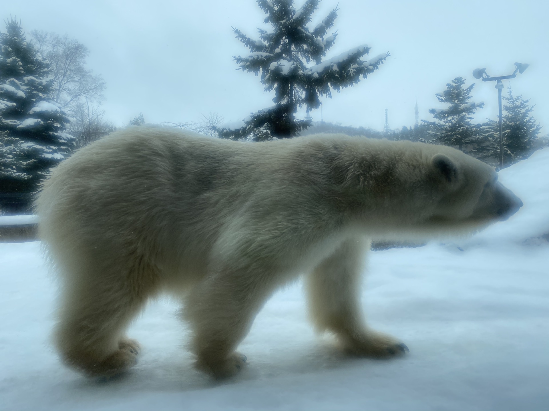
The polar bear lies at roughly 1.87m from the camera.
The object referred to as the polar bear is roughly 1.95m long.
